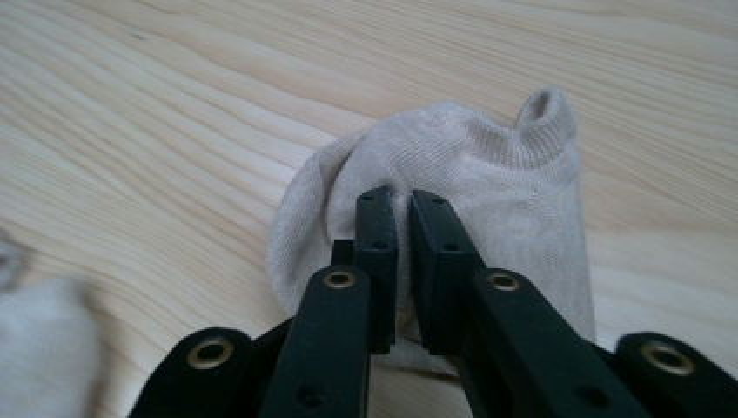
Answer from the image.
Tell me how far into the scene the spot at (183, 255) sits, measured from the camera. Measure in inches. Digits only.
4.6
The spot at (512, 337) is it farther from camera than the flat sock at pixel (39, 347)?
No
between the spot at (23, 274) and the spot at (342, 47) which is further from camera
spot at (342, 47)
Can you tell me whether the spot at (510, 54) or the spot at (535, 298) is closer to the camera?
spot at (535, 298)
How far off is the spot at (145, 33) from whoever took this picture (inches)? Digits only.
6.7
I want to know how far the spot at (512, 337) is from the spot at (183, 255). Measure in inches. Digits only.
3.9
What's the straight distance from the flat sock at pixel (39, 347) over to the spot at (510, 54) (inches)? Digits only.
7.3
